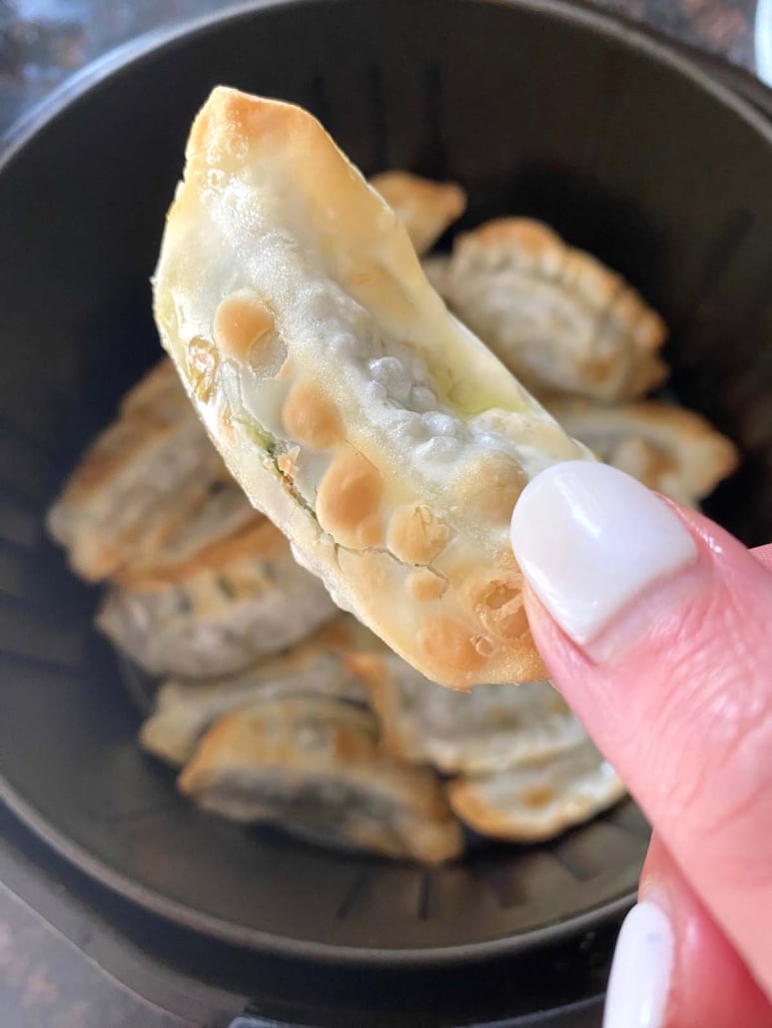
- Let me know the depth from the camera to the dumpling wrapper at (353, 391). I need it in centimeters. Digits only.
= 14.4
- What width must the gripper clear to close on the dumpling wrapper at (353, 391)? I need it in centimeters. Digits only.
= 2.9
